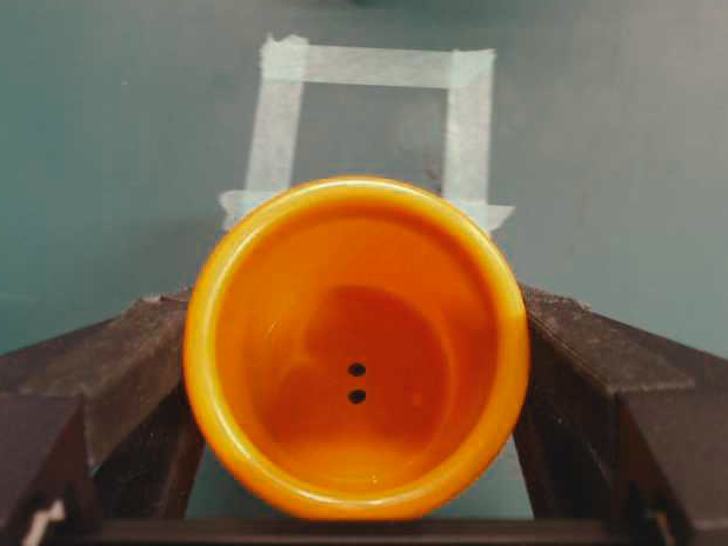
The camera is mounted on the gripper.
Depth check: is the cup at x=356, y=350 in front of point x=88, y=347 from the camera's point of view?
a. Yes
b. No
b
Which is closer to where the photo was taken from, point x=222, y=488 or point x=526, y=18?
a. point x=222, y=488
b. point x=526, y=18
a
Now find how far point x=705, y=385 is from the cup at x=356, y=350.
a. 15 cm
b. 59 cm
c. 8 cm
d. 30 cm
c
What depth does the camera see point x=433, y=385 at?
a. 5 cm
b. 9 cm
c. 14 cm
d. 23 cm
c
